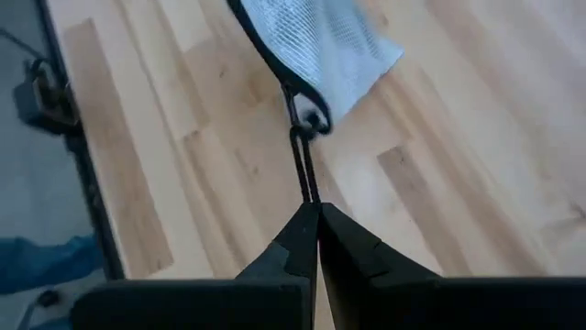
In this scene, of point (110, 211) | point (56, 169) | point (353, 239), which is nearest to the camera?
point (353, 239)

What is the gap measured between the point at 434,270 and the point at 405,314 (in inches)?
10.06

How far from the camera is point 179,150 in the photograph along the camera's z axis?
0.32 meters

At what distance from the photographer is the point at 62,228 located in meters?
1.29

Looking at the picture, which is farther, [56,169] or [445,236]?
[56,169]

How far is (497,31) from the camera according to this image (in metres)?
0.31

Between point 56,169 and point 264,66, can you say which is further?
point 56,169

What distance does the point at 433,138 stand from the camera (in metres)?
0.29

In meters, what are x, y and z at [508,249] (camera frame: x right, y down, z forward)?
(0.188, 0.074, 0.258)

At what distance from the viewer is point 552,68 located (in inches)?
11.46

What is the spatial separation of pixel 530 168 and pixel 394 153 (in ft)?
0.40

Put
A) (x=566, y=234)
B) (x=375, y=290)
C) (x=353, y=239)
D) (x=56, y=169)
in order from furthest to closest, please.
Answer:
(x=56, y=169) > (x=566, y=234) > (x=353, y=239) > (x=375, y=290)

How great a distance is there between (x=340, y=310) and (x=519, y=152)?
28.7cm

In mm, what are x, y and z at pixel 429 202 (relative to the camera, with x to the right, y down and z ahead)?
(127, 34, 276)

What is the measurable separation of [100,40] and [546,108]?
0.50 m

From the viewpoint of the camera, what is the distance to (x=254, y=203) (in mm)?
296

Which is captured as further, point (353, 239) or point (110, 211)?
point (110, 211)

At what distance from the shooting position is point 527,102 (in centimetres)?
28.6

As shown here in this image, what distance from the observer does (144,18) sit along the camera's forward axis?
0.37 metres

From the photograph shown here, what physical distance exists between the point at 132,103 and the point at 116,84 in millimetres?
35

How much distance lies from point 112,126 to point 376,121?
0.960ft

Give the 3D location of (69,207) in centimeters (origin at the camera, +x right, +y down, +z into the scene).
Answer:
(-99.4, 18.9, 130.7)

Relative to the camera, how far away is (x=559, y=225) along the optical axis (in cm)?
25.8
